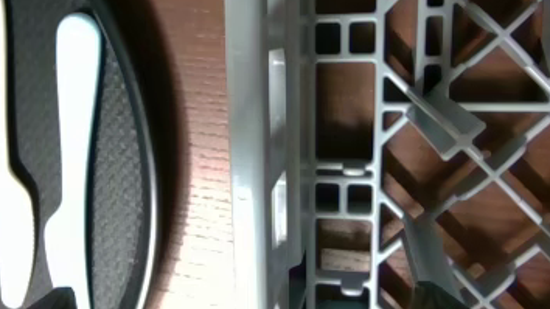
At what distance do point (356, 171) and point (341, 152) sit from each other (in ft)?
0.049

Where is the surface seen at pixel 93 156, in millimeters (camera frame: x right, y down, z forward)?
(-89, 1, 241)

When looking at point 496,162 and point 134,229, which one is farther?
point 134,229

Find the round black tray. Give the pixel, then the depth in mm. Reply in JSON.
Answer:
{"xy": [135, 176], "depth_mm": 239}

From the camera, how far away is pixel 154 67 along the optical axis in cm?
23.1

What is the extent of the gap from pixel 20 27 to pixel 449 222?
8.56 inches

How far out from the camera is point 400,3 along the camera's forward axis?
205 millimetres

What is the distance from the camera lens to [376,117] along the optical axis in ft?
0.669

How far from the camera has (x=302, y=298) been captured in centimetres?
21.6

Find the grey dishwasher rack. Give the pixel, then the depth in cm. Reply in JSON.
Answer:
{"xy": [260, 98], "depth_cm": 12.5}

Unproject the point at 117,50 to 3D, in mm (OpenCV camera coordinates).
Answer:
(-70, -46, 217)

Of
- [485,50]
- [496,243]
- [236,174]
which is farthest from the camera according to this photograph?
[496,243]

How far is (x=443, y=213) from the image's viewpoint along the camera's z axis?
0.739 ft

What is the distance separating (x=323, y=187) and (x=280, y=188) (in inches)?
2.72

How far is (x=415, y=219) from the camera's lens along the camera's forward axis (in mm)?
218

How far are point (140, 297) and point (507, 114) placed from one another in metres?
0.183

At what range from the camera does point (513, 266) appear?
215 millimetres

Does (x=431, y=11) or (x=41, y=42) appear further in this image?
(x=41, y=42)

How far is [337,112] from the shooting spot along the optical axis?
220 millimetres
